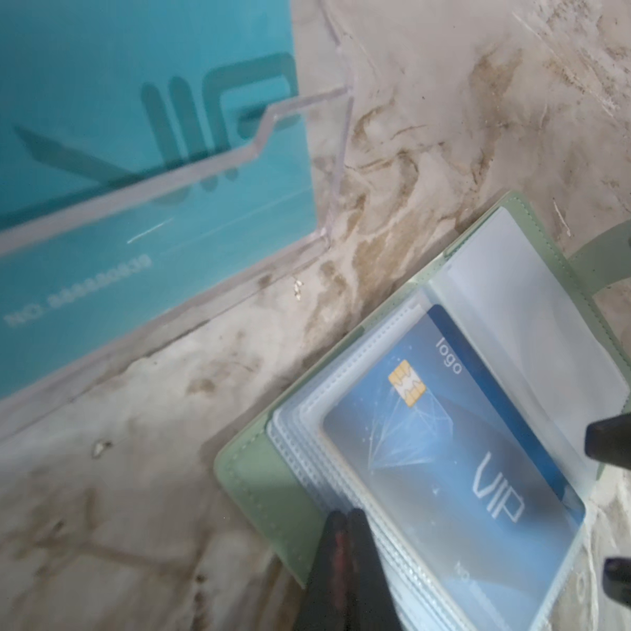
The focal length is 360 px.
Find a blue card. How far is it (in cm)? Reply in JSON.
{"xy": [430, 435], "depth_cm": 10.6}
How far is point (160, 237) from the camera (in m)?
0.08
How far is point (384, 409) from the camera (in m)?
0.10
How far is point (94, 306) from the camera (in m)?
0.07
